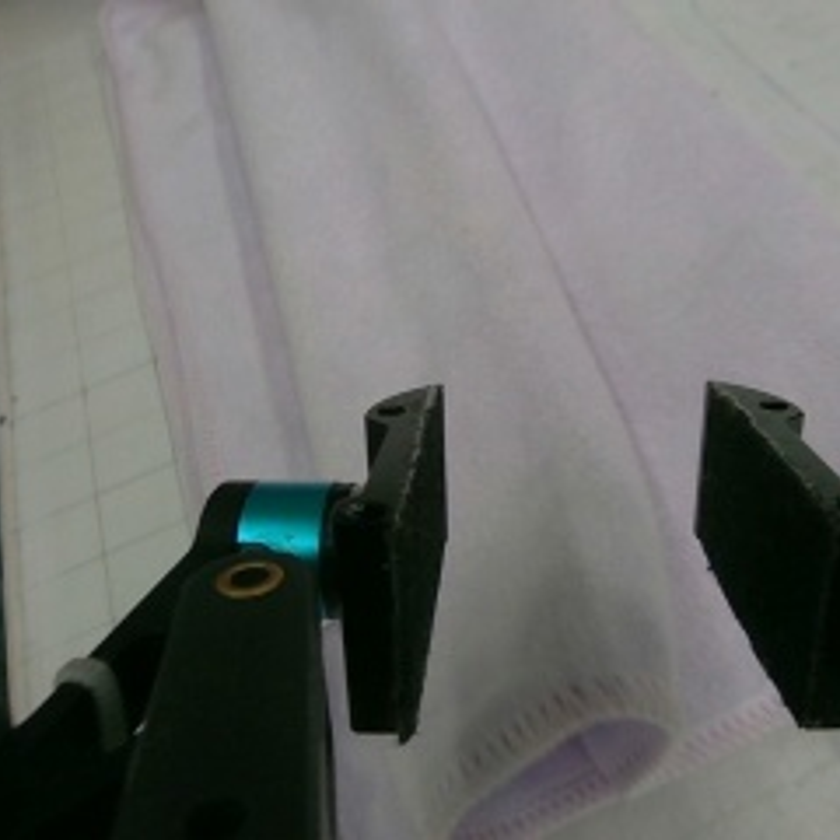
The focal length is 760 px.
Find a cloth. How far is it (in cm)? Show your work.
Location: (456, 201)
Opposite edges: (186, 485), (804, 196)
Apparent span = sqrt((804 - 186)**2 + (485 - 196)**2) = 682 px
True span ~ 19.3 cm
Distance = focal length * true span / apparent span = 760 * 19.3 / 682 = 21.5 cm
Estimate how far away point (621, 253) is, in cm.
22.1
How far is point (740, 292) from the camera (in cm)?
20.8
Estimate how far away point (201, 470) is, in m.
0.204
